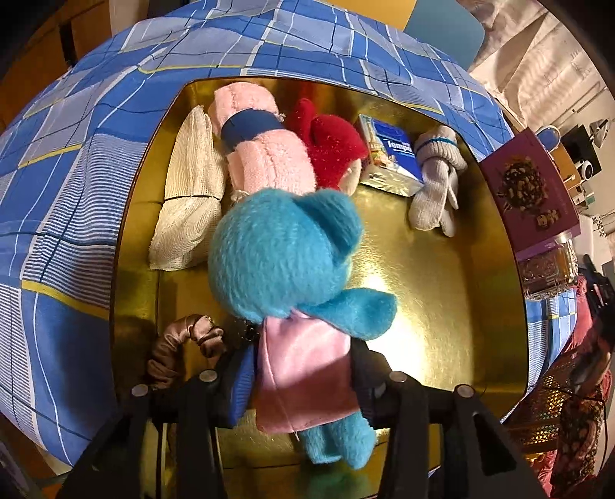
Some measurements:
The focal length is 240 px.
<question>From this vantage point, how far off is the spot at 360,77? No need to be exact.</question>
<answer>Around 10 inches.</answer>
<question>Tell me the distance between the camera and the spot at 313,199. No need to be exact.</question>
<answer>That's 3 inches.</answer>
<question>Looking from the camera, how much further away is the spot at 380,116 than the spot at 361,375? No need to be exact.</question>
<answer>That's about 4 inches.</answer>
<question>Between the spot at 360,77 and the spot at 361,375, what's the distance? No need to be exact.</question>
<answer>Somewhere around 15 inches.</answer>
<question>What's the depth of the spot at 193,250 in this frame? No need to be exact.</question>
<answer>Depth: 5 inches.</answer>
